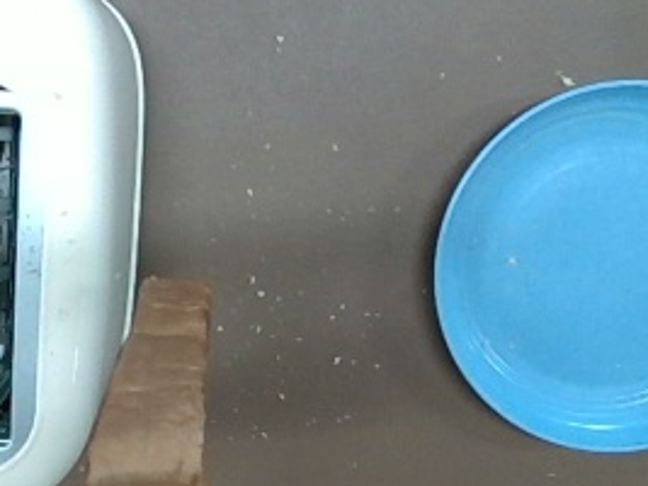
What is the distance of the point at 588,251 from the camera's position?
1.742 ft

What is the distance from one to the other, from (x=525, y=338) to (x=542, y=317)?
0.049 feet

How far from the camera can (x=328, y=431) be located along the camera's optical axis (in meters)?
0.534

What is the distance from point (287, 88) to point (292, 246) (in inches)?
3.35

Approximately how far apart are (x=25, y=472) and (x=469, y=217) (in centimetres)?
27.0

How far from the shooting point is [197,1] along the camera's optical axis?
49.1 centimetres

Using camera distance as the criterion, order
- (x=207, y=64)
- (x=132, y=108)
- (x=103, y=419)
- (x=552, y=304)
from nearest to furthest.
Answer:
(x=103, y=419) < (x=132, y=108) < (x=207, y=64) < (x=552, y=304)

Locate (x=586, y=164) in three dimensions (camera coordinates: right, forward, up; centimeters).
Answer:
(13.7, 52.2, 4.2)

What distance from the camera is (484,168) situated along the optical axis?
506mm

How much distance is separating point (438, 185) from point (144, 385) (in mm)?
381

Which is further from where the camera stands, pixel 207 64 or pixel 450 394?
pixel 450 394

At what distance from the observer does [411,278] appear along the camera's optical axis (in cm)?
52.8

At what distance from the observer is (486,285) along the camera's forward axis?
524 mm

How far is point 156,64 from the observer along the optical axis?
19.41 inches

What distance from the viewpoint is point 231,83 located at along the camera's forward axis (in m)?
0.500

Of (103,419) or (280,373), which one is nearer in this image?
(103,419)

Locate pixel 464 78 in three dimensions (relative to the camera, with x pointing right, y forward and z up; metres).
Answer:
(0.074, 0.516, 0.088)

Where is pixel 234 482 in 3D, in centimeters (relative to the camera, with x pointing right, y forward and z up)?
(-5.2, 53.1, -13.5)

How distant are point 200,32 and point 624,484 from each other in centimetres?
34.9

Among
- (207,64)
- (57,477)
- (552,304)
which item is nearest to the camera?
(57,477)

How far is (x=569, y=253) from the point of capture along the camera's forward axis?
1.738 ft

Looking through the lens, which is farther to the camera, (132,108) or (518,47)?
(518,47)

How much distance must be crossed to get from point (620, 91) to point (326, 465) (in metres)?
0.255
